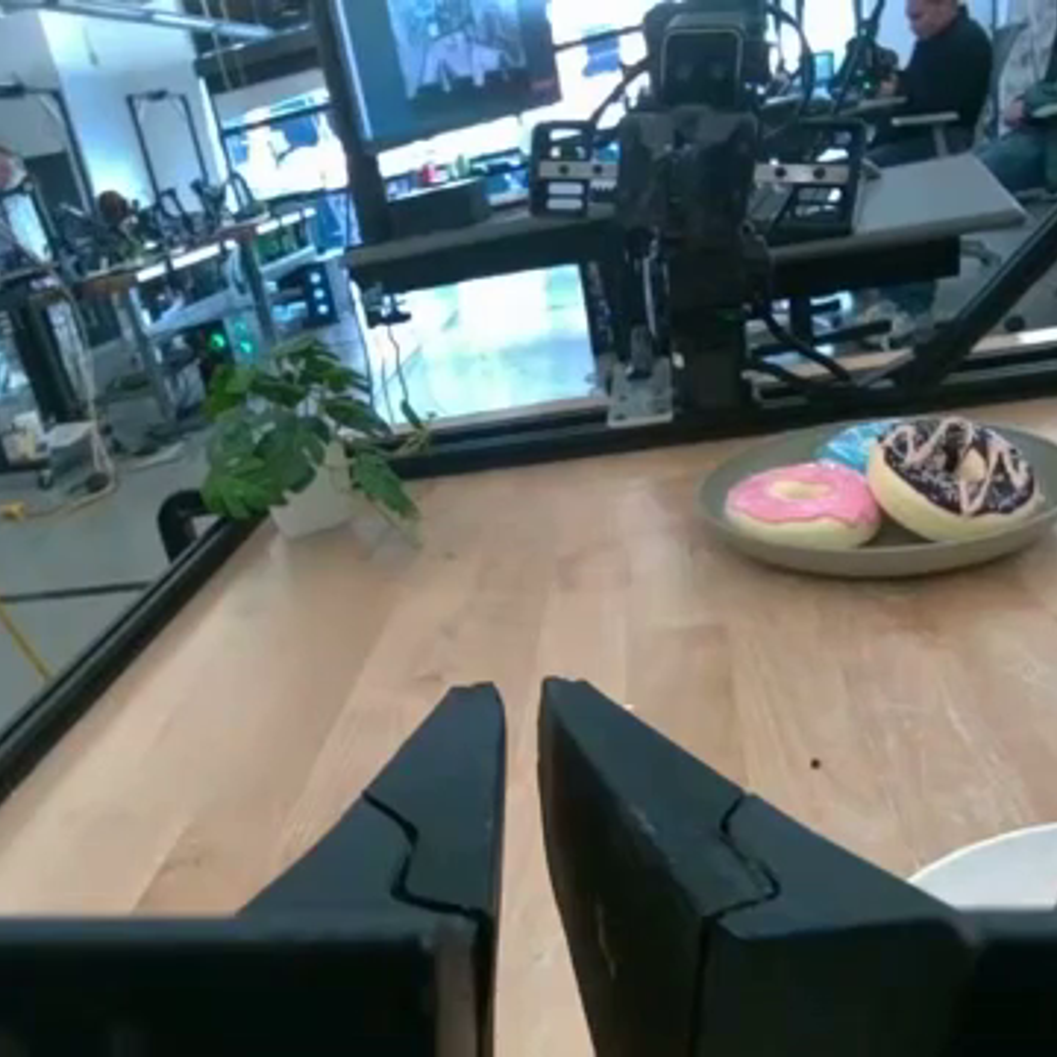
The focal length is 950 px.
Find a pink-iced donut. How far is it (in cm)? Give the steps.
Location: (805, 503)
Endpoints: (726, 505), (876, 505)
Size in the image = 876 - 726 = 150 px
True size ≈ 7.3 cm
Distance from the camera = focal length · true size / size in the image = 950 · 7.3 / 150 = 46.2 cm
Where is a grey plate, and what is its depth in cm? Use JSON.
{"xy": [896, 556], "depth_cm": 42.9}
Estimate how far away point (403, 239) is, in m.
1.118
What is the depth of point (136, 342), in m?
3.650
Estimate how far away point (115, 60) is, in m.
4.198
